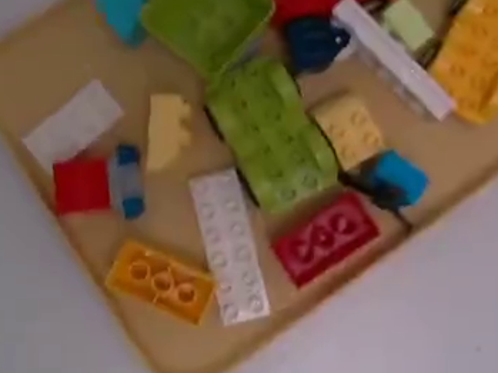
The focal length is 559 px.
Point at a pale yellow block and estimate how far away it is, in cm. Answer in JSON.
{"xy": [349, 131], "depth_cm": 36.4}
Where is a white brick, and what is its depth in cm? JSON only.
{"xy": [230, 246], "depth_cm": 36.1}
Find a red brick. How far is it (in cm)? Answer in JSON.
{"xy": [324, 238], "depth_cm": 35.6}
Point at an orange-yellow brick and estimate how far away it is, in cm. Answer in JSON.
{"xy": [160, 283], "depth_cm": 34.9}
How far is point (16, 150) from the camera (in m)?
0.371
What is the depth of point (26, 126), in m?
0.376
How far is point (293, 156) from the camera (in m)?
0.356
